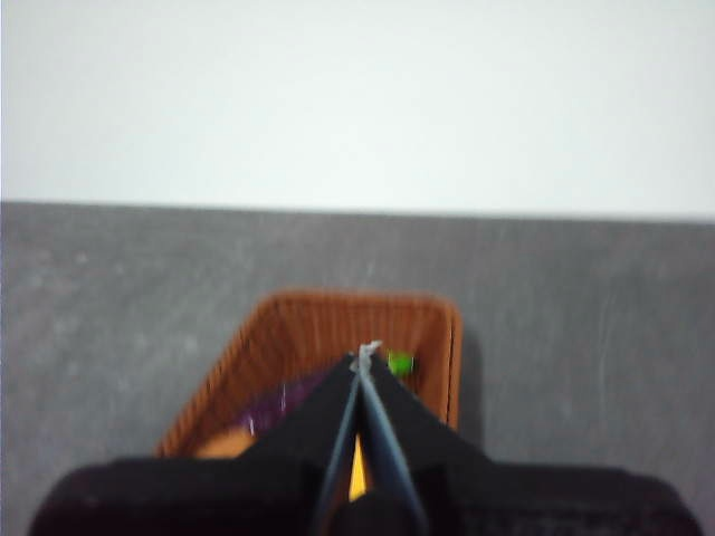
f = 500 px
Q: please estimate depth for point (537, 305)
I need it in centimetres. No need to be exact.
A: 56 centimetres from the camera.
Q: What depth does the camera see the purple eggplant at pixel (274, 405) at? I need it in centimetres. No need to be exact.
A: Approximately 38 centimetres.
Q: If I'm looking through this camera, how far away is point (449, 168)? I need it in centimetres. No need to be exact.
A: About 75 centimetres.
Q: Compute the depth difference, the basket at pixel (314, 336) minus the potato at pixel (225, 446). I need it in centimetres. No need to be exact.
A: 17 centimetres behind.
Q: the camera and point (104, 433) more than 90 centimetres apart? (Y/N)
A: N.
Q: Seen from the camera, which is farther off, point (55, 356) or point (326, 246)?
A: point (326, 246)
Q: how far the potato at pixel (225, 446) from the basket at pixel (314, 336)
I need it in centimetres. No need to be exact.
A: ~18 centimetres
